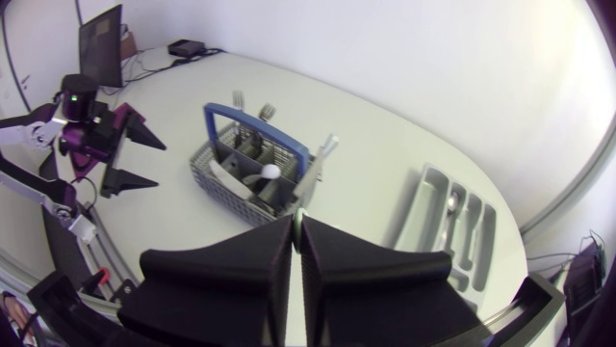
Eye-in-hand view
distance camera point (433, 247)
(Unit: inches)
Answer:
Roughly 14.9 inches.
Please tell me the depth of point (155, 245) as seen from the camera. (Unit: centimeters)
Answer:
Roughly 38.1 centimeters from the viewpoint.
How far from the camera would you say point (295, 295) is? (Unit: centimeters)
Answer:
That's 35.5 centimeters.
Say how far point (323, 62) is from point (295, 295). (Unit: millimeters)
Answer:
It comes to 772 millimeters.
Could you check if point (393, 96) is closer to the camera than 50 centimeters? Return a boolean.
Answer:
false
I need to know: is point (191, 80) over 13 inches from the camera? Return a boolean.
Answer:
true
